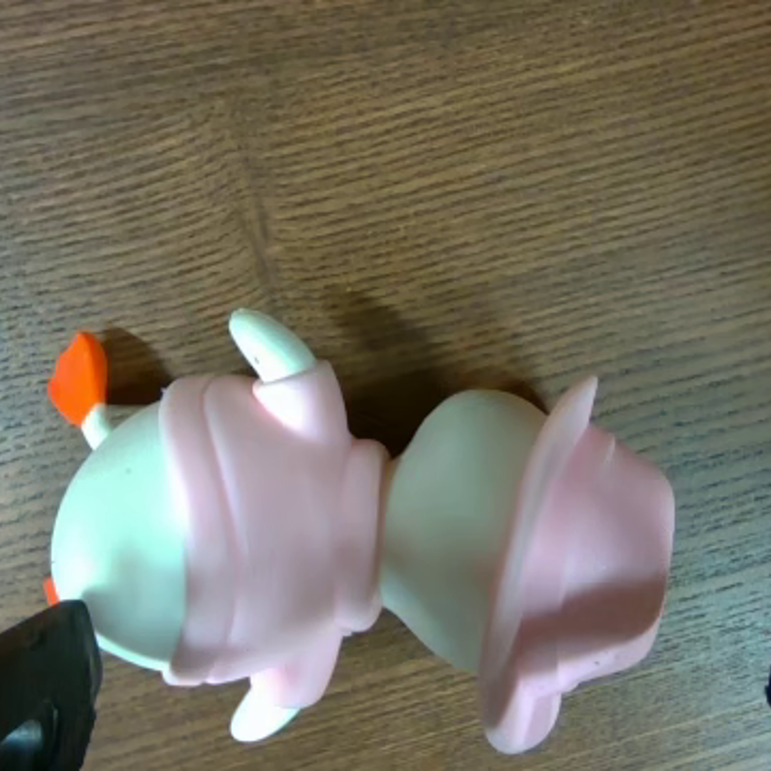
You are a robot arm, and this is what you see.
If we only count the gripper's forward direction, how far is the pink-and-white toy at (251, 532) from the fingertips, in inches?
approx. 0.7 inches
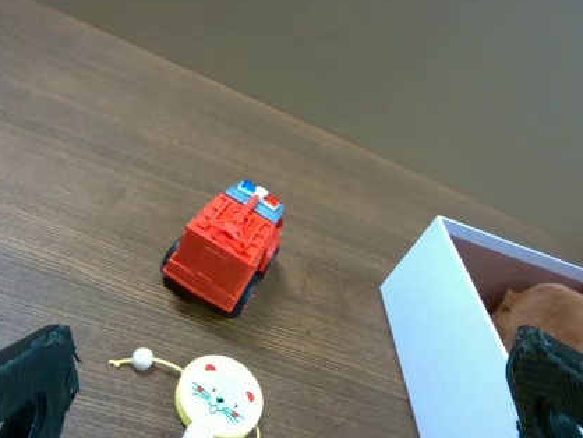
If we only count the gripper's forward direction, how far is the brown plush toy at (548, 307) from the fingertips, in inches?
approx. 8.2 inches
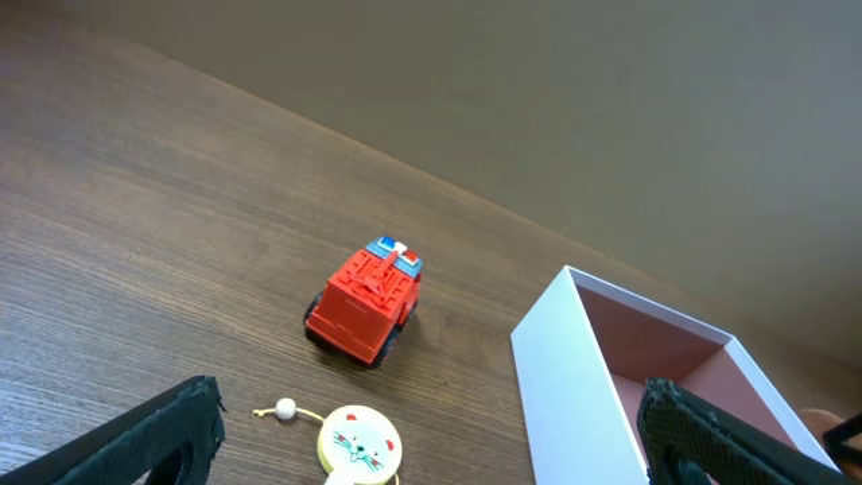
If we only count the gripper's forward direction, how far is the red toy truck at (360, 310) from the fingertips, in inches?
approx. 6.0 inches
